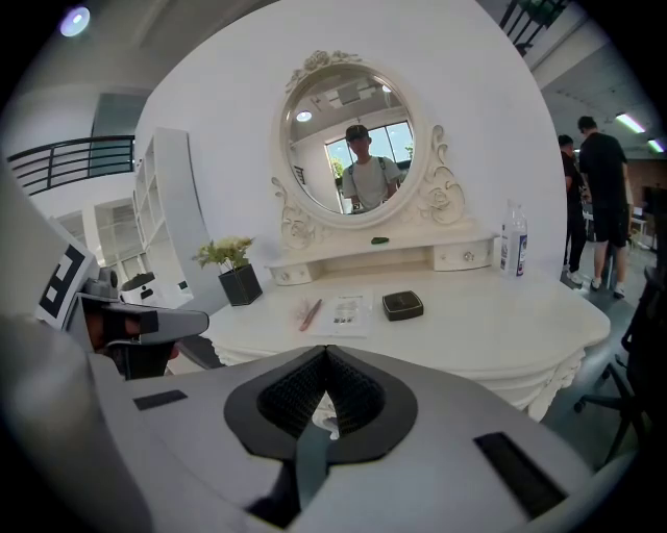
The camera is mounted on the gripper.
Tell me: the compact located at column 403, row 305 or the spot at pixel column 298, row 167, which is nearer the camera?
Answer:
The compact located at column 403, row 305
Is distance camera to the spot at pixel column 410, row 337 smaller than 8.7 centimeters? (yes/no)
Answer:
No
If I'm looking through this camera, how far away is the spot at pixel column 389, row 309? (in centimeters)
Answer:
26 centimeters
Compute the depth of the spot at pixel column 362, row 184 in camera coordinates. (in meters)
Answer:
0.50 meters
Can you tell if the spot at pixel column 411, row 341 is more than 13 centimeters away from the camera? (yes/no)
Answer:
Yes
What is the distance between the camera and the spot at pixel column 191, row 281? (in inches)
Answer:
30 inches
